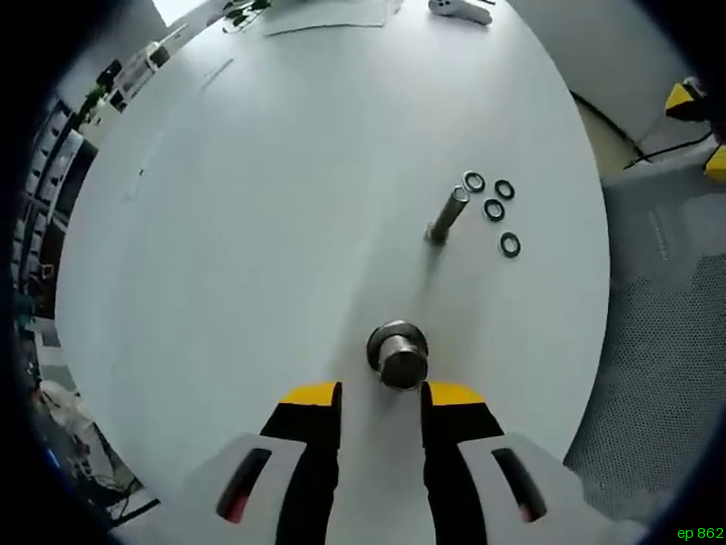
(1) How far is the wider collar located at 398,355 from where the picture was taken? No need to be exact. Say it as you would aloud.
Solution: Nine centimetres.
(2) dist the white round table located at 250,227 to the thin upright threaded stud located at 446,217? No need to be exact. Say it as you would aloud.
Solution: Fifteen centimetres.
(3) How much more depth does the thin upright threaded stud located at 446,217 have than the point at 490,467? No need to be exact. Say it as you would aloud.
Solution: Eight centimetres.
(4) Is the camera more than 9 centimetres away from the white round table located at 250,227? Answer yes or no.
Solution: Yes.
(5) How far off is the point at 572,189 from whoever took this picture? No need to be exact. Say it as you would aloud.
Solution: Seventeen centimetres.
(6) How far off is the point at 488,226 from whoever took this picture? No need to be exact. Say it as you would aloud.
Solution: Seventeen centimetres.
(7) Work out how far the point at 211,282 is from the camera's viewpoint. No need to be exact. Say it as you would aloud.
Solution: Seventeen centimetres.
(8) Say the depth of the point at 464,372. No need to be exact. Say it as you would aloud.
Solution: Fifteen centimetres.
